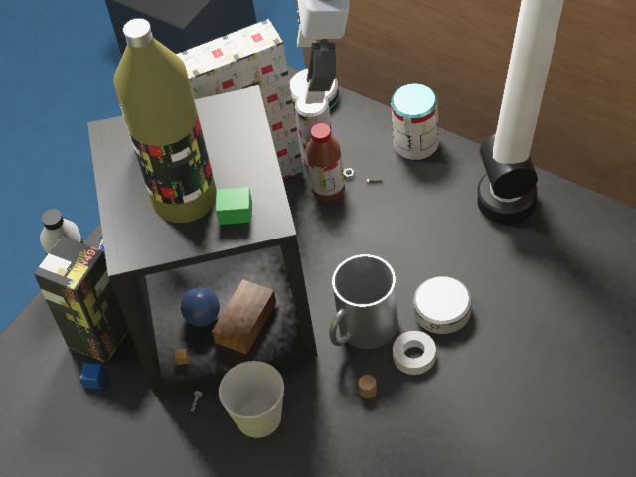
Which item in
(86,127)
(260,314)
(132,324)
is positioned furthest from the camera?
(86,127)

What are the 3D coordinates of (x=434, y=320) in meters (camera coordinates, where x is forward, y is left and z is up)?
(1.883, -0.171, -0.120)

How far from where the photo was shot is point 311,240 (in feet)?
6.670

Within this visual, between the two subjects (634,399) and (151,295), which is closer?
(634,399)

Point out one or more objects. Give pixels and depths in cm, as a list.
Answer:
- can (442, 305): 189.6 cm
- bottle (325, 164): 200.4 cm

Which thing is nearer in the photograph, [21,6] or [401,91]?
[401,91]

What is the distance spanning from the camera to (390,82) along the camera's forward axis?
2402 millimetres

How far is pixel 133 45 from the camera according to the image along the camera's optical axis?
147.2 centimetres

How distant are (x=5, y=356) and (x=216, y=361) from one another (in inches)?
13.04

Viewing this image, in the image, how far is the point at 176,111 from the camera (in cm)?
153.4

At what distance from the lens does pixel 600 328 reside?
6.194 feet

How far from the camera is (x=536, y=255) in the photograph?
6.483 feet

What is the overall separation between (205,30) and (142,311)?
1685 mm

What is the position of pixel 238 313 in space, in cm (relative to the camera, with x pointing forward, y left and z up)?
(190.3, 11.7, -11.1)

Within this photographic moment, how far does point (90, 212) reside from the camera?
10.962 ft

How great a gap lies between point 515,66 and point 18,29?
234.2 centimetres

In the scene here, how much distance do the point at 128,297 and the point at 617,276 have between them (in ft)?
2.442

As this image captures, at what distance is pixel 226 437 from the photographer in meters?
1.837
